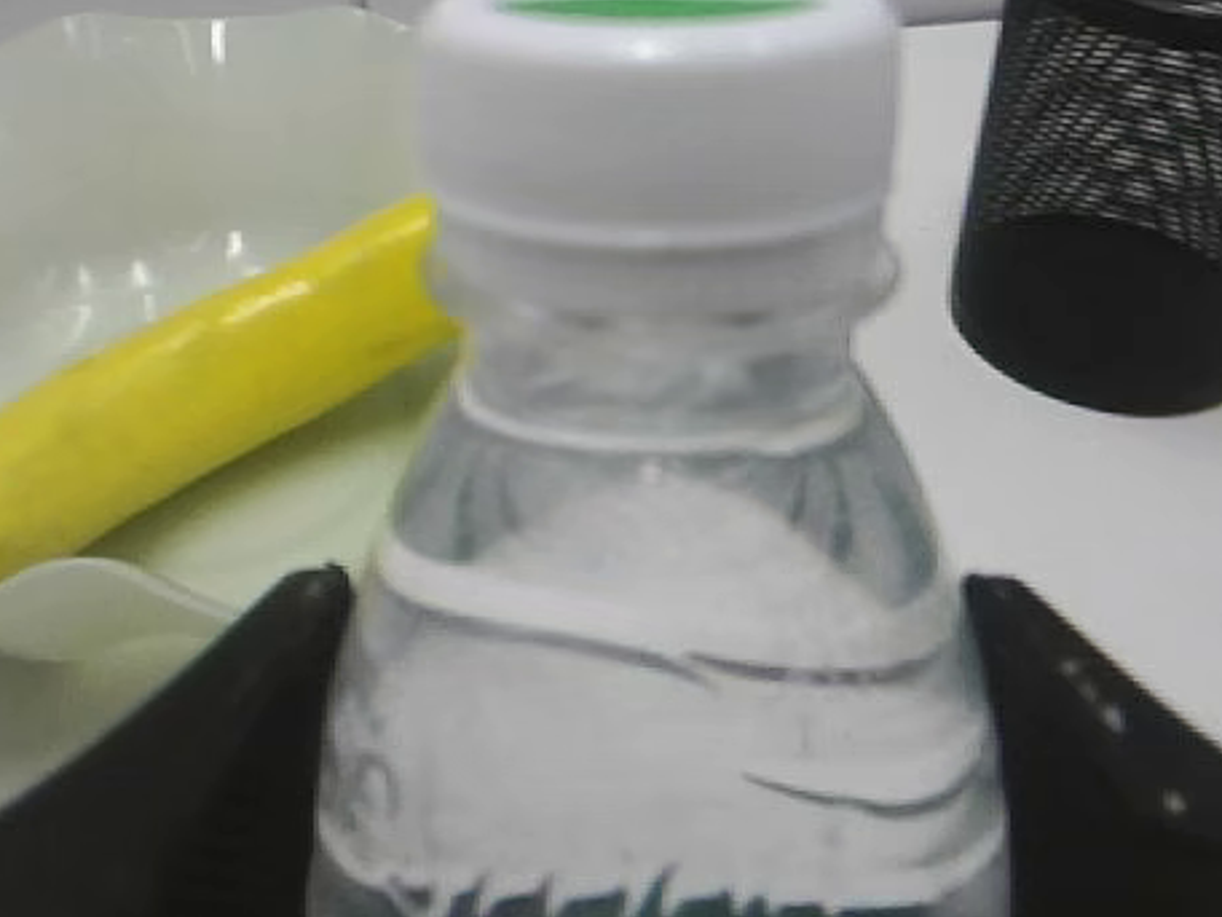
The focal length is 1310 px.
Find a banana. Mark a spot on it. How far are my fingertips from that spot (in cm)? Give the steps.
Where the fingertips would meet: pixel (648, 697), depth: about 12.0 cm
Banana: pixel (164, 411), depth: about 26.2 cm
Ahead = object depth - fingertip depth = 26.2 - 12.0 = 14.2 cm
Right of the fingertips: about -9.2 cm
Down from the fingertips: about -1.5 cm
Straight-line distance = sqrt(ahead^2 + right^2 + down^2) = sqrt(14.2^2 + (-9.2)^2 + (-1.5)^2) = 17.0 cm
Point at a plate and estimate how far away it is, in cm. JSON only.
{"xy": [30, 172], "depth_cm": 33.6}
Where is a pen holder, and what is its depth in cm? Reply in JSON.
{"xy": [1169, 146], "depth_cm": 28.6}
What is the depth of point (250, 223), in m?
0.357
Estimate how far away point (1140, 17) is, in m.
0.275
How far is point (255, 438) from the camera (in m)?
0.277
